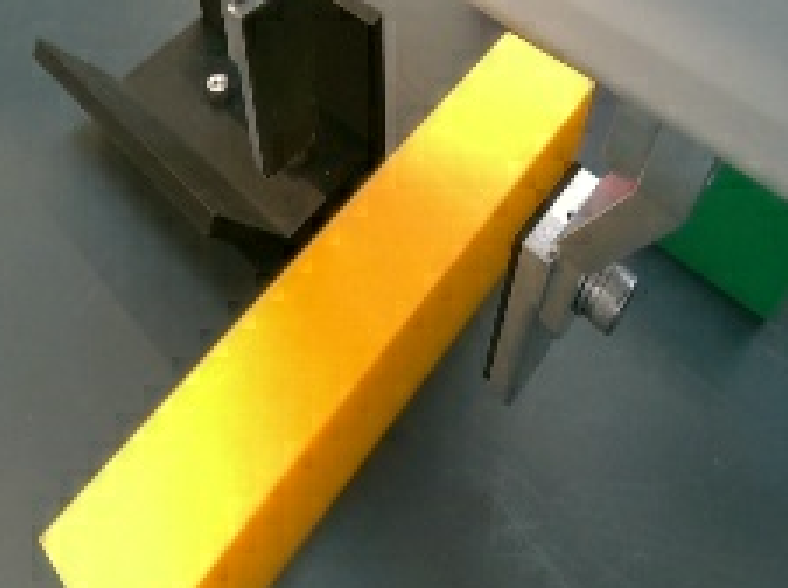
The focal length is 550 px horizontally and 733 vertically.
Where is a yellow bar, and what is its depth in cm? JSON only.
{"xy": [183, 533], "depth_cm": 13.3}
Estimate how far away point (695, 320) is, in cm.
19.1
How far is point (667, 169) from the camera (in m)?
0.083
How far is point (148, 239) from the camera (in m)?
0.225
